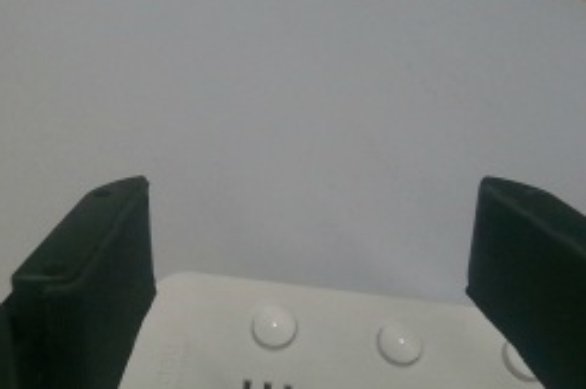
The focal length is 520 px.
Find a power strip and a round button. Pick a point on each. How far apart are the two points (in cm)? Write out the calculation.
Power strip: pixel (284, 375), depth: about 16.4 cm
Round button: pixel (274, 325), depth: about 17.2 cm
Gap across the image: about 1.4 cm
Depth gap = 17.2 - 16.4 = 0.8 cm
Distance = sqrt(gap across the image^2 + depth gap^2) = sqrt(1.4^2 + 0.8^2) = 1.6 cm
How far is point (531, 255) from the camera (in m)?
0.085
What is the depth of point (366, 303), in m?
0.181
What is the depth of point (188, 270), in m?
0.220
